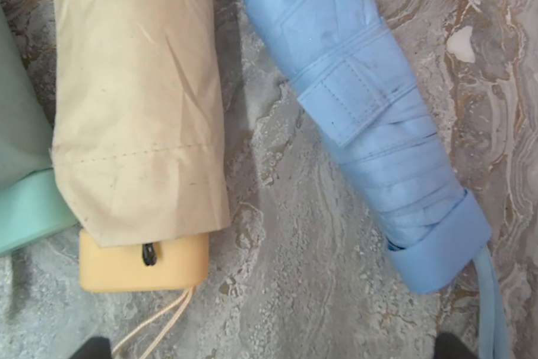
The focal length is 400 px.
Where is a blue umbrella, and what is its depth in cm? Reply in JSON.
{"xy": [310, 5], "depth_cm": 17.8}
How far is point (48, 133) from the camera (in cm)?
17.5
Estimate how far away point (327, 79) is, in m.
0.177
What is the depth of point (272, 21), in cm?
18.2
